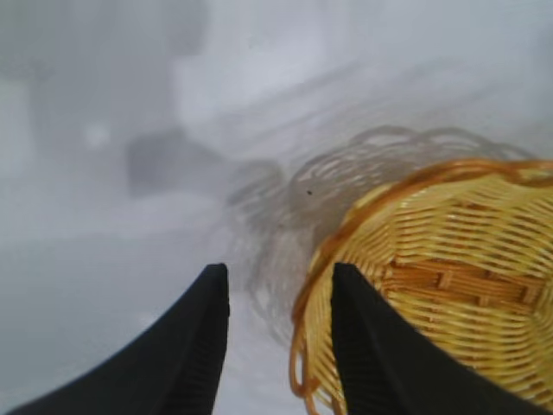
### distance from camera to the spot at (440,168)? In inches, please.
about 7.2 inches

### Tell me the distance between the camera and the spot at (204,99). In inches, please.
about 6.4 inches

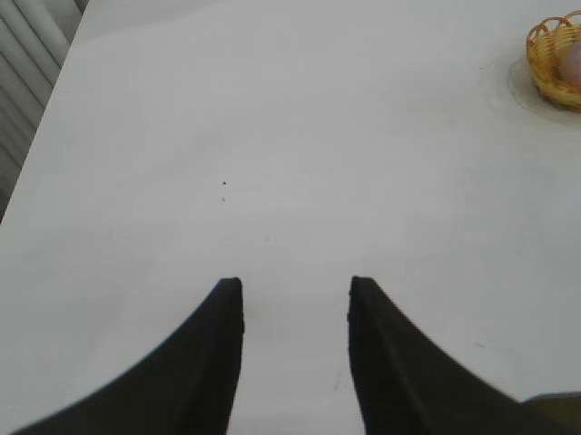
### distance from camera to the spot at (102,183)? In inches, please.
about 16.9 inches

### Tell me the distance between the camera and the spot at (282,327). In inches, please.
about 13.4 inches

